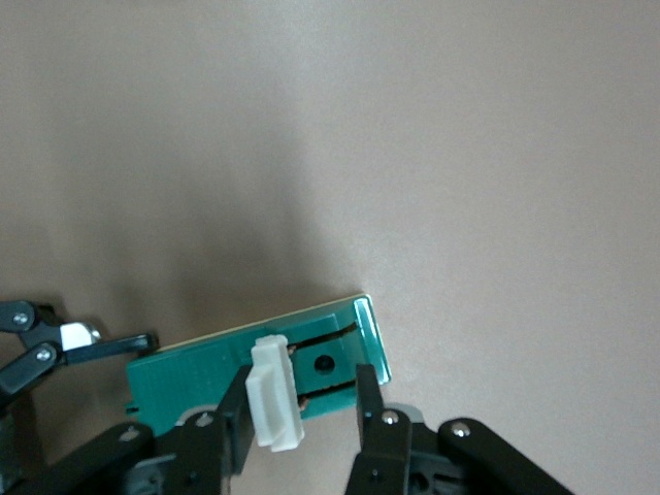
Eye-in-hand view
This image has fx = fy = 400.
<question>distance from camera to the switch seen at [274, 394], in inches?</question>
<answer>5.8in</answer>
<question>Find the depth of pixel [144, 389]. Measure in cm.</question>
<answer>18.4cm</answer>
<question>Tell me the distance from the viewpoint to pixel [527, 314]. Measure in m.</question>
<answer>0.226m</answer>
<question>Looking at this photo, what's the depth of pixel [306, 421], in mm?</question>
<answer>215mm</answer>
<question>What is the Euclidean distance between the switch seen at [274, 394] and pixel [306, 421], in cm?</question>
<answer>7.9cm</answer>
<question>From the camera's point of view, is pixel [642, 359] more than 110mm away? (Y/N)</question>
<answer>Y</answer>
